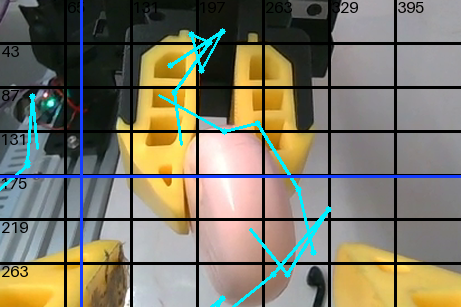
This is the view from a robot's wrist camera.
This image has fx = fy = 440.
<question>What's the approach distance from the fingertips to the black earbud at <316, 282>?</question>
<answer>About 0.167 m, forward only.</answer>
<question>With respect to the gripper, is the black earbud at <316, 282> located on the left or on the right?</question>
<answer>I'm going with right.</answer>
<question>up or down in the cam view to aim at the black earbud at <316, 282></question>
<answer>In the picture, down.</answer>
